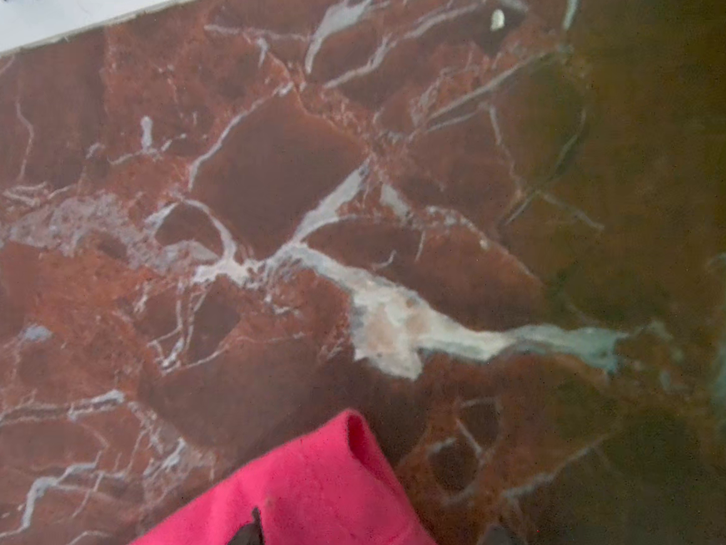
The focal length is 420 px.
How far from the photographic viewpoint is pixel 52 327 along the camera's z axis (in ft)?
0.413

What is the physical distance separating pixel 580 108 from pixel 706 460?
3.22 inches

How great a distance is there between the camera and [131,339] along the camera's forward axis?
0.120 m

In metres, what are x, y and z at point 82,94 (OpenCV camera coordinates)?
(-0.087, -0.051, 0.136)

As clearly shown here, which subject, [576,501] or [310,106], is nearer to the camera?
[576,501]

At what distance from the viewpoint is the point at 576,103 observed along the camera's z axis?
10.7 cm

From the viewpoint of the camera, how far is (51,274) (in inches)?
5.07

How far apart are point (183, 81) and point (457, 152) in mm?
84

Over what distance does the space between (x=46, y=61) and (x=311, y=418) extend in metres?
0.136

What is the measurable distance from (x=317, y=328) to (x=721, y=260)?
0.097 metres

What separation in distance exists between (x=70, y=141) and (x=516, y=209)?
5.26 inches

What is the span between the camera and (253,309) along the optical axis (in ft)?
0.377

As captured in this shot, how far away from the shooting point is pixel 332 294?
111 millimetres

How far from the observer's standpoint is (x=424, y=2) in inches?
4.69

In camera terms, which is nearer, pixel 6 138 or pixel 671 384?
pixel 671 384

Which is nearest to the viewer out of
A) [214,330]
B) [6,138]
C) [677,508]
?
[677,508]

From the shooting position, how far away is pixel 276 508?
9.8 cm

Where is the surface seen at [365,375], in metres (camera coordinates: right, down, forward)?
(0.001, 0.025, 0.106)

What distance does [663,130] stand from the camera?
0.335ft

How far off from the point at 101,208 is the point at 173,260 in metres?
0.029

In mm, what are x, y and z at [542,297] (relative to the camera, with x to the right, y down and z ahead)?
(43, 6, 101)

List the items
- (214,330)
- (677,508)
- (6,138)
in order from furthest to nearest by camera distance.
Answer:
1. (6,138)
2. (214,330)
3. (677,508)

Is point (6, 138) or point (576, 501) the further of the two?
point (6, 138)
